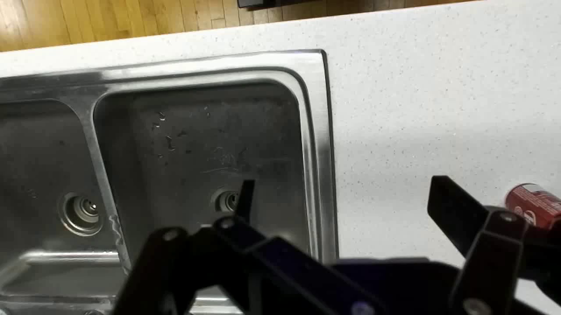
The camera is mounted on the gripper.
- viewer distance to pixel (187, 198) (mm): 724
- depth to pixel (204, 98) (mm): 644
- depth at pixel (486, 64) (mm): 449
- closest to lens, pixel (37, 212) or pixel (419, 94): pixel (419, 94)
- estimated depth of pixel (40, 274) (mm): 797
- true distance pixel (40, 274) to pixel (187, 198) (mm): 445
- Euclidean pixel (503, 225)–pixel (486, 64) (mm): 429
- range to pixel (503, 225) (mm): 107
